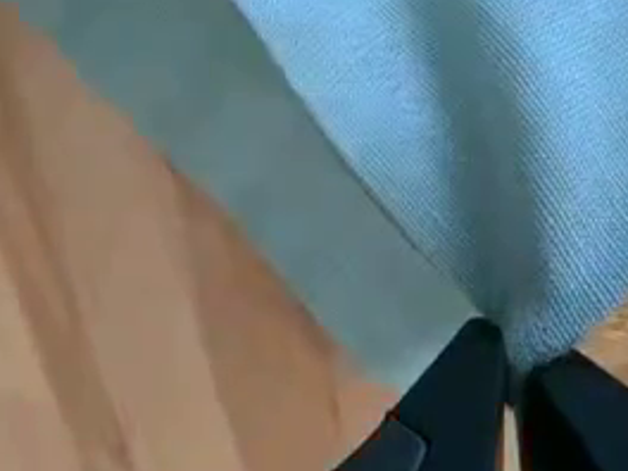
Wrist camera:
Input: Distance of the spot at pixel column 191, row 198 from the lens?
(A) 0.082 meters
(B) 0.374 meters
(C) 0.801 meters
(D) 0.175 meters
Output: (D)
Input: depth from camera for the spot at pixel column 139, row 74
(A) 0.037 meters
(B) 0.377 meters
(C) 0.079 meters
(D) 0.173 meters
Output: (D)
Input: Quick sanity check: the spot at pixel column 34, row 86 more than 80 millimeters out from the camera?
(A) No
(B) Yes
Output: (B)
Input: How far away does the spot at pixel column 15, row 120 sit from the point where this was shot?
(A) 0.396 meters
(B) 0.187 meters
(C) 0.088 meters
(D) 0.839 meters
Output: (B)
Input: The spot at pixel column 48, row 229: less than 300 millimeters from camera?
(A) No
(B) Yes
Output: (B)
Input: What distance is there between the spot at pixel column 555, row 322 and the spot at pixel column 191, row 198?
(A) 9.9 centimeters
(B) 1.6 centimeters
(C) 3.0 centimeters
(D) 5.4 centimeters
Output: (A)
